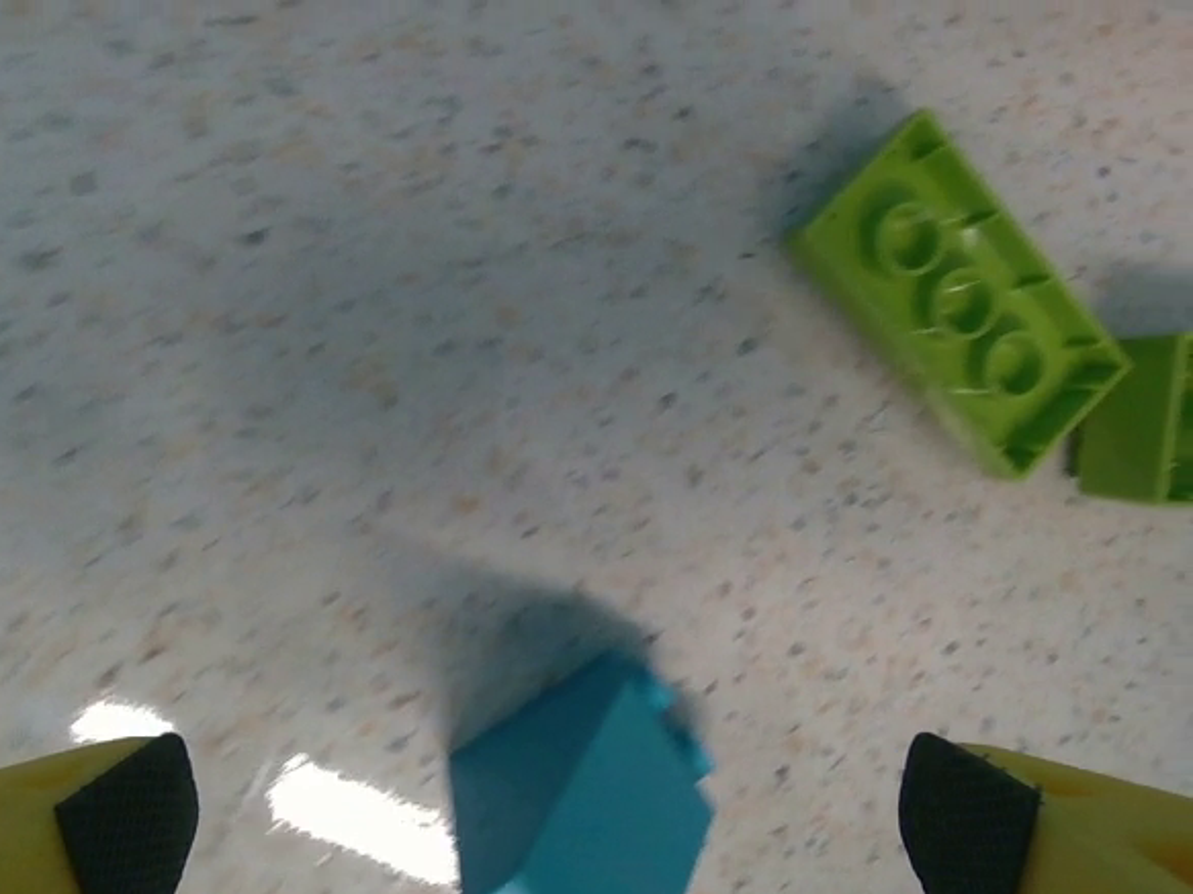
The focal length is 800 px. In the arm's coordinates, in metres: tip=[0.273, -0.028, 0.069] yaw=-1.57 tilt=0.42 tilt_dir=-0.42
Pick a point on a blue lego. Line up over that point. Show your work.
Blue lego: pixel (582, 807)
Spot straight below the gripper: (495, 643)
Offset right in the picture ≈ 0.009 m
Offset up in the picture ≈ -0.016 m
Picture right, in the arm's axes = (cos(yaw), sin(yaw)) = (cos(-1.57), sin(-1.57)) = (0.001, -1.000)
Picture up, in the arm's axes = (-sin(yaw), cos(yaw)) = (1.000, 0.001)
Move = offset right × picture right + offset up × picture up = 0.009 × (0.001, -1.000) + (-0.016) × (1.000, 0.001) = (-0.016, -0.009) m
New position = tip + move = (0.273, -0.028) + (-0.016, -0.009) = (0.257, -0.037) m
Length of the move = √((-0.016)² + (-0.009)²) = 0.018 m
Lined up before moving (within 0.02 m)? 0.018 < 0.02, so yes
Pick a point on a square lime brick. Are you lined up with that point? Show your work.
Square lime brick: pixel (928, 260)
Spot straight below the gripper: (495, 643)
Offset right in the picture ≈ 0.078 m
Offset up in the picture ≈ 0.071 m
Picture right, in the arm's axes = (cos(yaw), sin(yaw)) = (cos(-1.57), sin(-1.57)) = (0.001, -1.000)
Picture up, in the arm's axes = (-sin(yaw), cos(yaw)) = (1.000, 0.001)
Move = offset right × picture right + offset up × picture up = 0.078 × (0.001, -1.000) + 0.071 × (1.000, 0.001) = (0.071, -0.078) m
New position = tip + move = (0.273, -0.028) + (0.071, -0.078) = (0.344, -0.106) m
Length of the move = √(0.071² + (-0.078)²) = 0.105 m
Lined up (within 0.02 m)? 0.105 ≥ 0.02, so no
